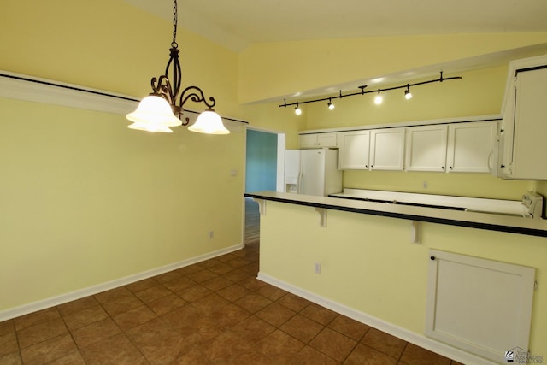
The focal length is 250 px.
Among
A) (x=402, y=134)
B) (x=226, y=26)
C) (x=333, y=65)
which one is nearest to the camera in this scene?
(x=333, y=65)

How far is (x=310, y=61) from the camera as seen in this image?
3.18 m

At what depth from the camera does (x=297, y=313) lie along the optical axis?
2525mm

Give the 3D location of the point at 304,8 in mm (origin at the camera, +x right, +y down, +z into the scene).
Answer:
(298, -1664, 2414)

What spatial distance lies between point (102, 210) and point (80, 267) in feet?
2.12

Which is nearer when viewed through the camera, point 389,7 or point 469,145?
point 389,7

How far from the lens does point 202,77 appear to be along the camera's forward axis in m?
3.77

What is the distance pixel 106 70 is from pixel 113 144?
2.74 ft

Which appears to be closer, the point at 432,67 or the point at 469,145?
the point at 432,67

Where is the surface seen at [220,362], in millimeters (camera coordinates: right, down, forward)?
(-398, 1344, 1885)

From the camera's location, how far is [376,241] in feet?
7.54

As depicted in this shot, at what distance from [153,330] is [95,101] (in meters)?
2.41

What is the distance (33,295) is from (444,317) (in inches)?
147

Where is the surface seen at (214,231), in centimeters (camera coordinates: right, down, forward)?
(-95, 78, 406)

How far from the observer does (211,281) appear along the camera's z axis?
3.22 m

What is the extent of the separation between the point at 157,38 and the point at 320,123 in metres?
3.68

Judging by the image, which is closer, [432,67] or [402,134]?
[432,67]

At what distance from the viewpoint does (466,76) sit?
4098 millimetres

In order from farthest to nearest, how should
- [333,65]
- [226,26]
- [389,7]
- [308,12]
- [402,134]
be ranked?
[402,134] > [226,26] > [333,65] > [308,12] > [389,7]

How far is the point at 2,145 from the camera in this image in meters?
2.28

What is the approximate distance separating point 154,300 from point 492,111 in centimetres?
539

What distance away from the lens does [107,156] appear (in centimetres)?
289

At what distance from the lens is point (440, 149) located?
4.10m
